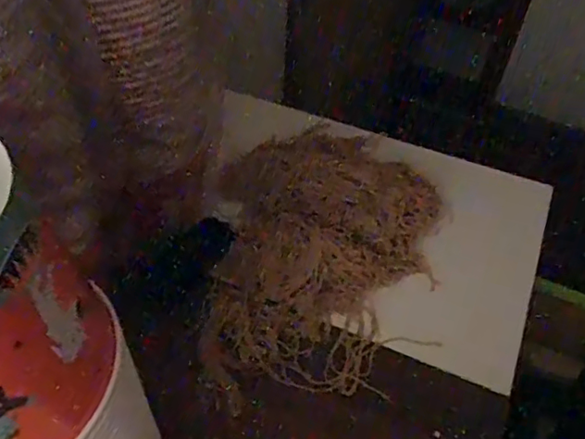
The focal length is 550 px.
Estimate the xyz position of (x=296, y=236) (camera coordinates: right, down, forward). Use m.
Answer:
(0.005, 0.019, 0.612)

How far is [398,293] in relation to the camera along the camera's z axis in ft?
2.11

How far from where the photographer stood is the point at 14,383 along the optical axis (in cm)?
24.1

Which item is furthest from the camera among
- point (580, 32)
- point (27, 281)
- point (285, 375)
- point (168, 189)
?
point (168, 189)

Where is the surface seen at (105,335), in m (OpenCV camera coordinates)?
(-0.109, 0.068, 0.321)

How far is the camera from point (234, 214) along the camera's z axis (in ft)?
2.15

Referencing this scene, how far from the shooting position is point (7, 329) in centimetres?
23.1

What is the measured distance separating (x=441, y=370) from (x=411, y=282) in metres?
0.11

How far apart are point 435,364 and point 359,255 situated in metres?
0.14

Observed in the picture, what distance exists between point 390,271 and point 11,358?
1.566 ft

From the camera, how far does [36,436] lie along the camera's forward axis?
0.27 meters

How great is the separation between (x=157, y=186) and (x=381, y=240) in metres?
0.27

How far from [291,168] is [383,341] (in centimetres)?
22.5

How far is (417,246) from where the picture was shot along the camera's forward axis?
0.68 meters

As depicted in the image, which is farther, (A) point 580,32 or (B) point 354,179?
(B) point 354,179

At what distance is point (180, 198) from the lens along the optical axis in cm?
65.1

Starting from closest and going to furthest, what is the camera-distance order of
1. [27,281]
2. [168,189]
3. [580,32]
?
[27,281], [580,32], [168,189]

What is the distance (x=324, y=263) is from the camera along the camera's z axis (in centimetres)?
61.6

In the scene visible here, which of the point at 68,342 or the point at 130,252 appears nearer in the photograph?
the point at 68,342

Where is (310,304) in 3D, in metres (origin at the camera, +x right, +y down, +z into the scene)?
(0.020, 0.094, 0.613)

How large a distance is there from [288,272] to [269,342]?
0.257ft

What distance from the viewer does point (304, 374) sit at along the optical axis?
0.57 m

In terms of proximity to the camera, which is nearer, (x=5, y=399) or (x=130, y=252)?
(x=5, y=399)
